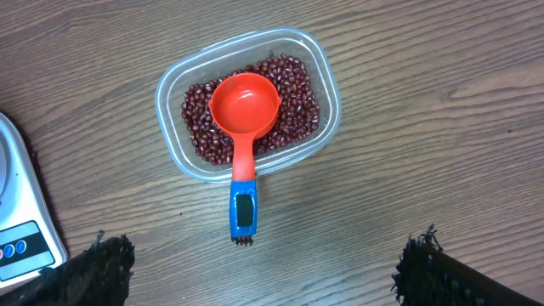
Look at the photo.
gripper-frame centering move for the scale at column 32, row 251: left by 26.9 cm, then down by 15.9 cm
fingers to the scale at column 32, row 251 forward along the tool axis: 16.0 cm
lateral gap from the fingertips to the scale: left by 26.9 cm
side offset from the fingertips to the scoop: left by 2.6 cm
